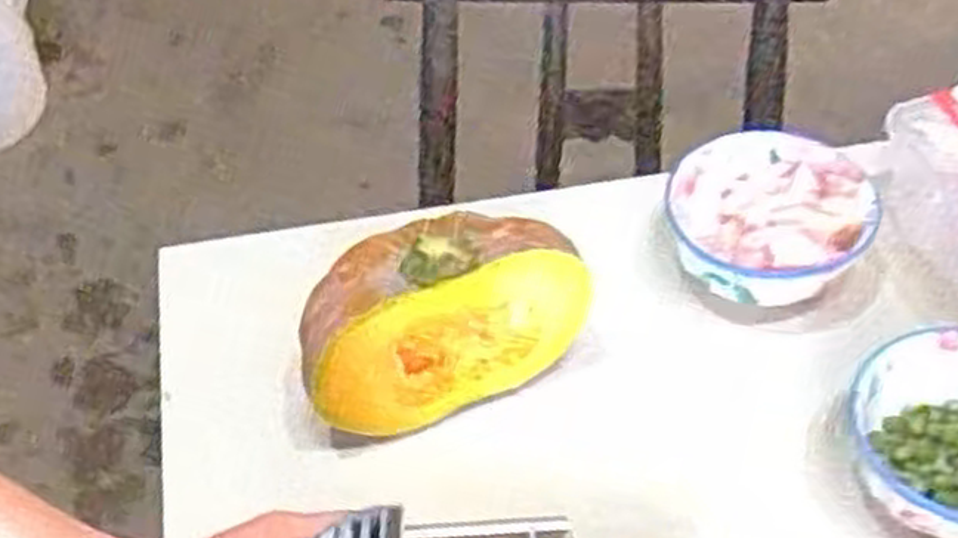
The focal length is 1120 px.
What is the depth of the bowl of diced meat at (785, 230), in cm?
70.8
